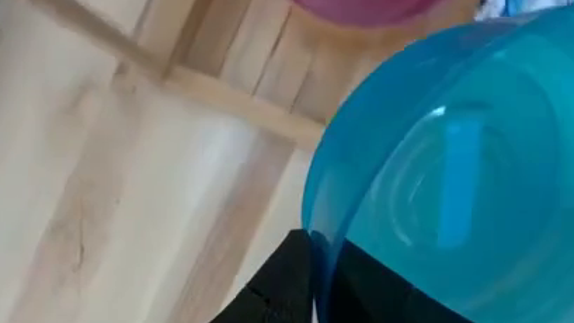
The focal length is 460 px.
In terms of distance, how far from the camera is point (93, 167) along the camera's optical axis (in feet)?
0.996

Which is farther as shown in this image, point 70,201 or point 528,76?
point 70,201

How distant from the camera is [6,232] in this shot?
303 mm

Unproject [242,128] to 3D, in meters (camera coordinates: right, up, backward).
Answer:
(-0.030, 0.022, -0.301)

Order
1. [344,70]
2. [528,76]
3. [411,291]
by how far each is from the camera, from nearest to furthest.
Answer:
1. [411,291]
2. [528,76]
3. [344,70]

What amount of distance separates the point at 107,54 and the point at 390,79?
249mm

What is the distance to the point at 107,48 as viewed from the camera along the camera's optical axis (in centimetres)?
20.1

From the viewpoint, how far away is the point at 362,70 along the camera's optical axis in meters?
0.300

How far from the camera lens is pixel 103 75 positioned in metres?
0.304

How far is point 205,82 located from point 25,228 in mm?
160

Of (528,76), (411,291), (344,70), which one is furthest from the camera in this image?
(344,70)

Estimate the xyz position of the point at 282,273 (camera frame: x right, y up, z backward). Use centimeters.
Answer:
(-0.1, -2.0, -8.0)

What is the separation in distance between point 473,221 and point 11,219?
296mm

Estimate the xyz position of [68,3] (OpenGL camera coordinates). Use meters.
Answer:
(-0.077, 0.055, -0.158)

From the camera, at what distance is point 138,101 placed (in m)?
0.304

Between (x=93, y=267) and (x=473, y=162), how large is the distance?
0.261m

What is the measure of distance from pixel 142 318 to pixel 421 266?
0.226 meters

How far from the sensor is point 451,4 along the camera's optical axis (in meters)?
0.300

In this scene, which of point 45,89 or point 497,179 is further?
point 45,89

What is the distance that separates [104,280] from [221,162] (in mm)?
113

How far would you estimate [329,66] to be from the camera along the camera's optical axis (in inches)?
11.84

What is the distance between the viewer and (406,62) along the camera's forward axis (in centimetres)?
11.0

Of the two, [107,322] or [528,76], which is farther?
[107,322]
